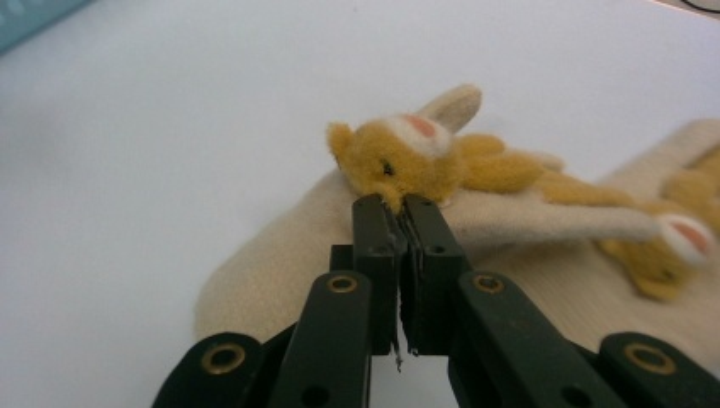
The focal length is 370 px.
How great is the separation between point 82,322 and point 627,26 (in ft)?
1.28

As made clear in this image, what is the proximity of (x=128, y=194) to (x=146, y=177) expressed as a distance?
0.01m

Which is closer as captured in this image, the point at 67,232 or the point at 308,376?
the point at 308,376

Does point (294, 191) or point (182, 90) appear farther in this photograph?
point (182, 90)

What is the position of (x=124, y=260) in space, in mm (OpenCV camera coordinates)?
(-122, 30, 191)

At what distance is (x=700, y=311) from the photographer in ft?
0.54

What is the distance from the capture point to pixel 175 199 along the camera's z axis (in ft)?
0.68

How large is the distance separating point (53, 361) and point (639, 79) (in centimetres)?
36.8

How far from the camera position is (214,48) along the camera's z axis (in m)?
0.27

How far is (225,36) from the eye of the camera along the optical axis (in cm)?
27.4

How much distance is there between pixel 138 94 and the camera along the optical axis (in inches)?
9.75

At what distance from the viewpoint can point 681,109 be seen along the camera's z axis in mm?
228

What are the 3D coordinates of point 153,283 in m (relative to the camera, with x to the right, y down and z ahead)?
(-0.103, 0.040, 0.185)

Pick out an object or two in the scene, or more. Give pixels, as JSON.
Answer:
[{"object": "beige knitted glove", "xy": [274, 274]}]

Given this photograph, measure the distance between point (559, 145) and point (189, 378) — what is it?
0.23m

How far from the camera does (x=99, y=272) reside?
0.616ft

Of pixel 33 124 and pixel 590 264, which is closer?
pixel 590 264

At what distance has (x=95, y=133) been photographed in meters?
0.23
